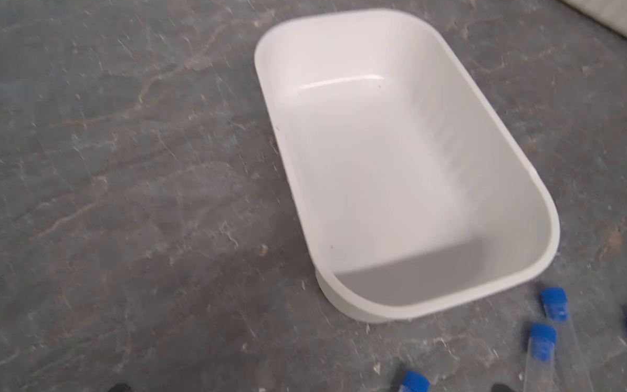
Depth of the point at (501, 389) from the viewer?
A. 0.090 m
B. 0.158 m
A
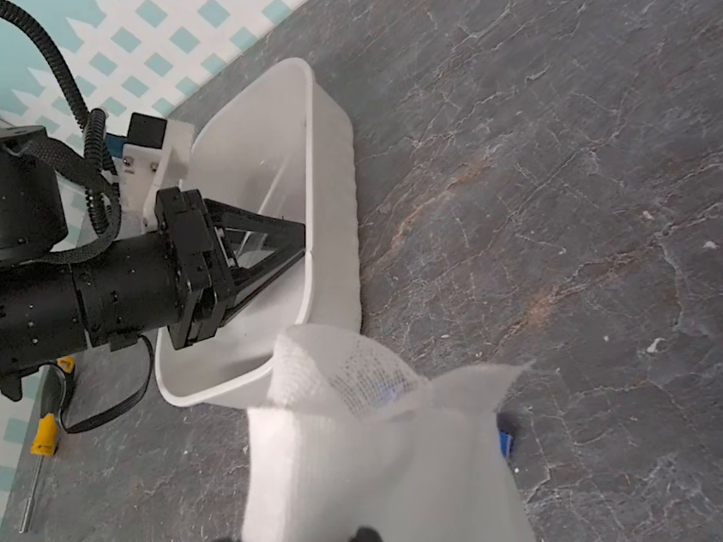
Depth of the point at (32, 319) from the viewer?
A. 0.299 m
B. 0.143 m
A
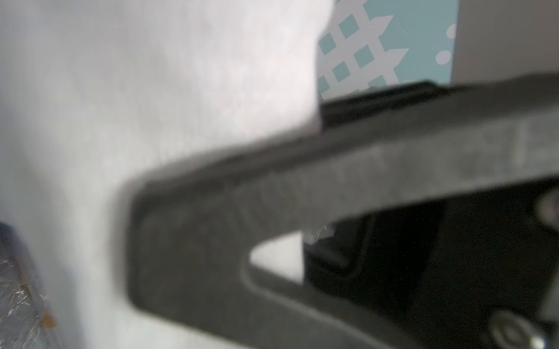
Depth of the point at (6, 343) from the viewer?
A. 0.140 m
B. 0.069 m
A
